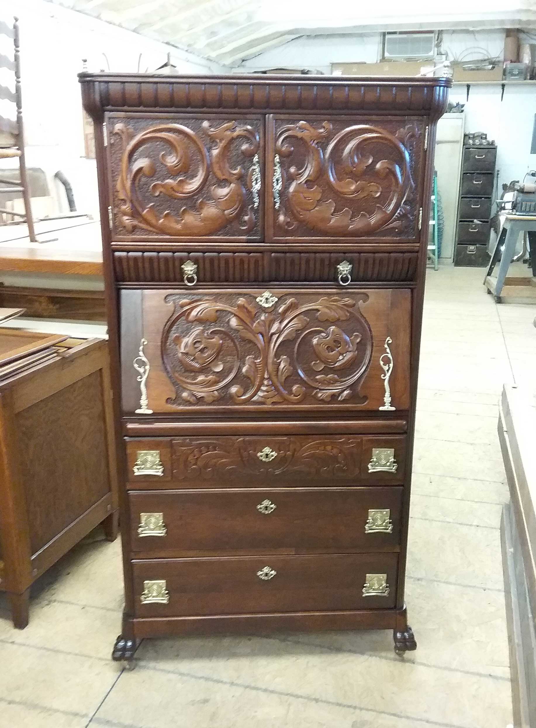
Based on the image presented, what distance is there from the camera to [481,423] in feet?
9.73

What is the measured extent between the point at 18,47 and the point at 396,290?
7.94 feet

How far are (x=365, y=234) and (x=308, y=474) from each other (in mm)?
588

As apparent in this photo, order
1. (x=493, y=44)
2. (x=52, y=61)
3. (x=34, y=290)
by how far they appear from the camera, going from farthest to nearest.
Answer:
(x=493, y=44)
(x=52, y=61)
(x=34, y=290)

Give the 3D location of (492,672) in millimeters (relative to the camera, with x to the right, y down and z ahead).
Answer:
(584, 802, 1551)

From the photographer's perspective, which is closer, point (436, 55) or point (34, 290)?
point (34, 290)

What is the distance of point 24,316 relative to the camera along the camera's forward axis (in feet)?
7.04

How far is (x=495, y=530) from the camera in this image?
214 cm

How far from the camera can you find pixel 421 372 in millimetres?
3691

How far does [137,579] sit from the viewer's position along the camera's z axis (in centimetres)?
151

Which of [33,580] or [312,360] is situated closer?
[312,360]

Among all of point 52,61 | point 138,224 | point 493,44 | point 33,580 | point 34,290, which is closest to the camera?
point 138,224

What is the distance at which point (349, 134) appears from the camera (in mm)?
1253

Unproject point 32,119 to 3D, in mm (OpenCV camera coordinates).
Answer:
(-1924, -1996, 4871)

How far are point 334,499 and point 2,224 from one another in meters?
2.95

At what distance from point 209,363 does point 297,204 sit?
0.41 meters

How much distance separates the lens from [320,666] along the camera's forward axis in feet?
5.15

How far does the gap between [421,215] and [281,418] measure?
1.83 ft

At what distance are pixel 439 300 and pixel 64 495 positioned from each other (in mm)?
4471

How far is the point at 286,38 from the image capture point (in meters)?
7.75

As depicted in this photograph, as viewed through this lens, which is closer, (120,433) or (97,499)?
(120,433)

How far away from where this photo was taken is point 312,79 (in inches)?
47.1

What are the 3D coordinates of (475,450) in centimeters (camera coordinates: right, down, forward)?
(94, 39, 270)
